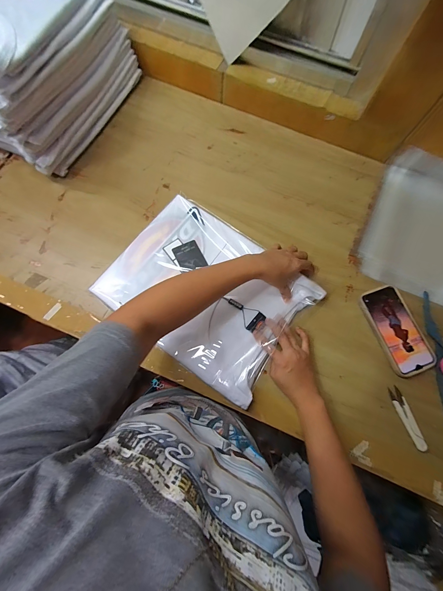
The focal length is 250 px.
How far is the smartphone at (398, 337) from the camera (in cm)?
46.2
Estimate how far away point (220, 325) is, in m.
0.440
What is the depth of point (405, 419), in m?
0.416
